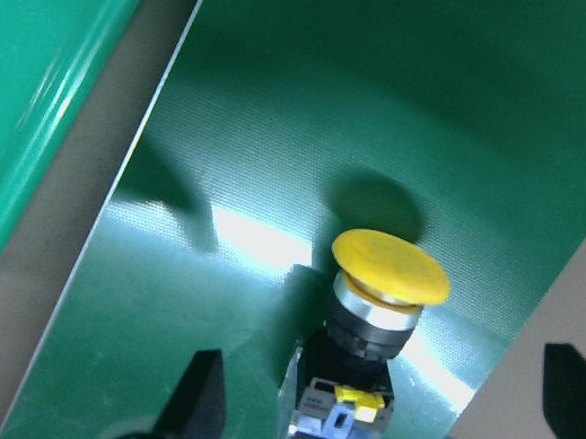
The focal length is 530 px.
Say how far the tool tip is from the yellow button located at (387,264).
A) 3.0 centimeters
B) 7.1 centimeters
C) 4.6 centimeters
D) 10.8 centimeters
A

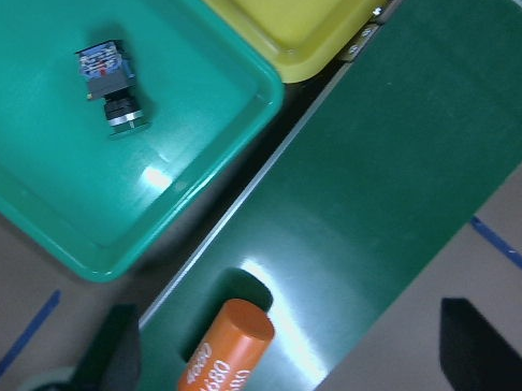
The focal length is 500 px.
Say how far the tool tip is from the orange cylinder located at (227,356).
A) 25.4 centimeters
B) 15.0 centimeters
A

